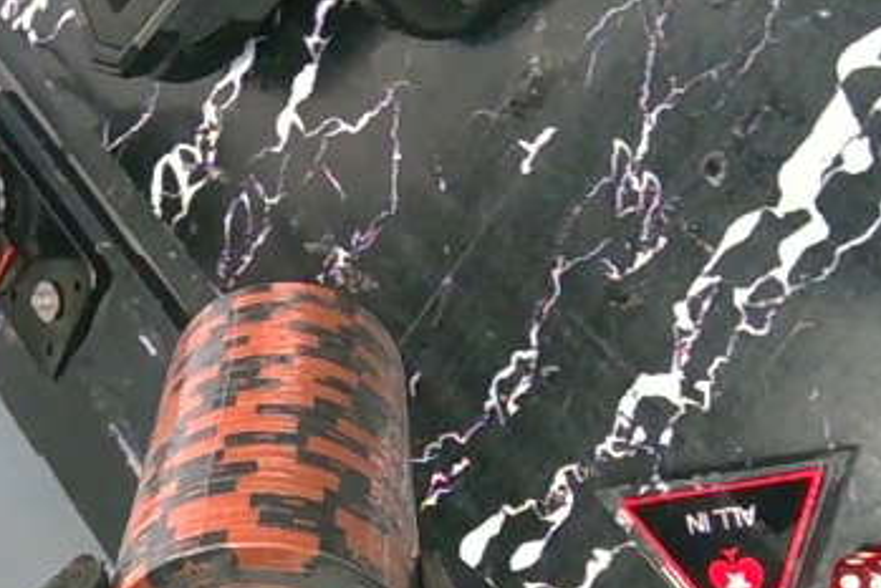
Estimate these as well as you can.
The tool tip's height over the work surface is 0.198 metres.
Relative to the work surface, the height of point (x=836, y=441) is 0.000 metres.
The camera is 0.293 metres above the work surface.
